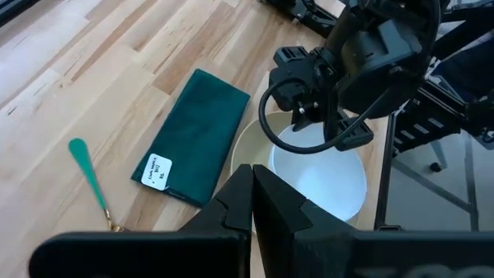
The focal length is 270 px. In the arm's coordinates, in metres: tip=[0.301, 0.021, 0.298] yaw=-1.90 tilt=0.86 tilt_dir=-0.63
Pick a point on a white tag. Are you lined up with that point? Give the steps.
White tag: pixel (157, 167)
Spot straight below the gripper: (167, 239)
Offset right in the picture ≈ -0.026 m
Offset up in the picture ≈ 0.098 m
Picture right, in the arm's axes = (cos(yaw), sin(yaw)) = (cos(-1.90), sin(-1.90)) = (-0.323, -0.946)
Picture up, in the arm's axes = (-sin(yaw), cos(yaw)) = (0.946, -0.323)
Move = offset right · picture right + offset up · picture up = -0.026 · (-0.323, -0.946) + 0.098 · (0.946, -0.323) = (0.101, -0.007) m
New position = tip + move = (0.301, 0.021) + (0.101, -0.007) = (0.402, 0.014) m
Distance to move = √(0.101² + (-0.007)²) = 0.101 m
Lined up (within 0.02 m)? 0.101 ≥ 0.02, so no
